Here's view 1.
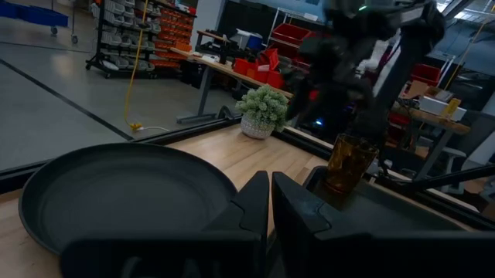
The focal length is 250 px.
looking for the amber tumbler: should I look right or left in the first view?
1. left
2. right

2

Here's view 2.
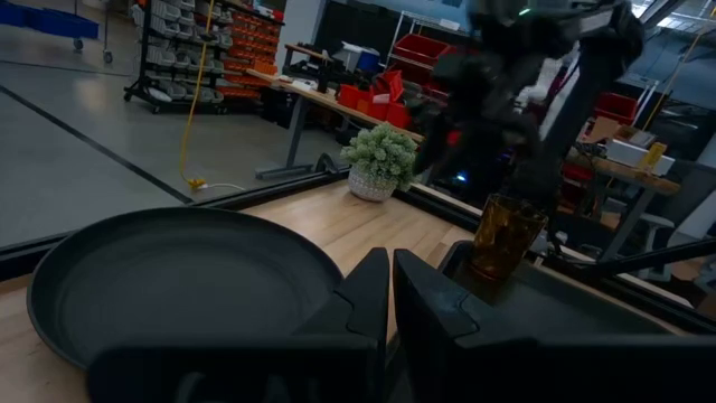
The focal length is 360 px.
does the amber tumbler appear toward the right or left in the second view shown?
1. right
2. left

1

